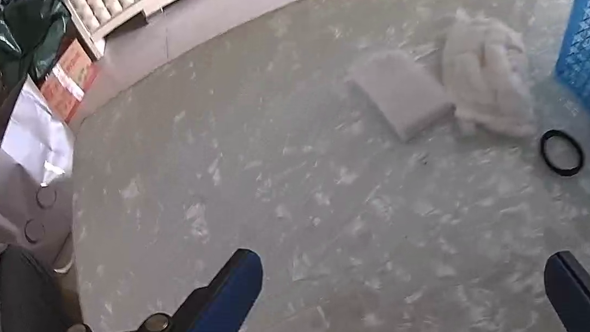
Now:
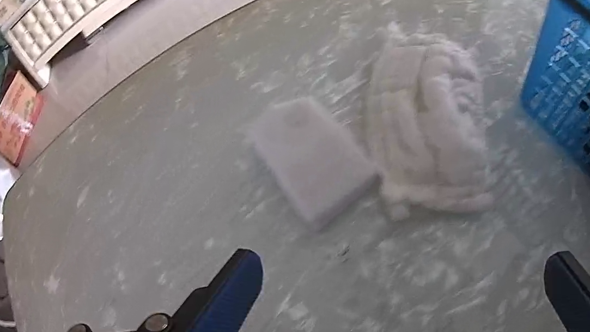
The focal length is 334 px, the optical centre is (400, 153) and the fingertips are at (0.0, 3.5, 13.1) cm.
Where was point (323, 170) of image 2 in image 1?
[411, 97]
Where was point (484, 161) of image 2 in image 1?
[529, 103]
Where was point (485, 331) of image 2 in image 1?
[529, 228]
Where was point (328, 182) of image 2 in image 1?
[416, 105]
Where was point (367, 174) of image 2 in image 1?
[445, 102]
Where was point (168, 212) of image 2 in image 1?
[271, 127]
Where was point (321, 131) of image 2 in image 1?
[408, 72]
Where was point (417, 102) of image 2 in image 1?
[480, 60]
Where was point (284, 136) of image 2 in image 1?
[378, 75]
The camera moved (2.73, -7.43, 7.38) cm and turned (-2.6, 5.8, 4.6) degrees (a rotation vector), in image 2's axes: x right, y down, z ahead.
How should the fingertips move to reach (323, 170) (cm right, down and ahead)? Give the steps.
Same point in image 1: (411, 97)
Lens distortion: small
Without the rotation = (411, 97) rotated by (2.6, -5.8, -4.6) degrees = (372, 82)
Parallax in y = 82 - 170 = -88 px
Pixels from centre = 82 - 153 = -71 px
Depth = (focal length * move down - pixels from centre * move ahead) / parallax = (334 * (-7.43) - (-71) * 7.38) / (-88) = (-2481.62 - (-523.98)) / (-88) = -1957.64 / (-88) = 22.2 cm
Right of the camera = (x - centre x) * depth / focal length = (323 - 400) * 22.2 / 334 = -5.1 cm
Down from the camera = (y - centre y) * depth / focal length = (170 - 153) * 22.2 / 334 = 1.1 cm
From the fingertips = (right, down, depth) - fingertips = (-5.1, 1.1, 22.2) - (0.0, 3.5, 13.1) = (-5.1, -2.4, 9.1) cm
Between the fingers? no
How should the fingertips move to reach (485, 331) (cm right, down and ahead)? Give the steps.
Same point in image 1: (529, 228)
Lens distortion: too large to triangulate
Depth by eye ≈ 19.2 cm
Right of the camera ≈ 5.6 cm
Down from the camera ≈ 11.7 cm
From the fingertips = (right, down, depth) - fingertips = (5.6, 11.7, 19.2) - (0.0, 3.5, 13.1) = (5.6, 8.2, 6.1) cm
Between the fingers? no
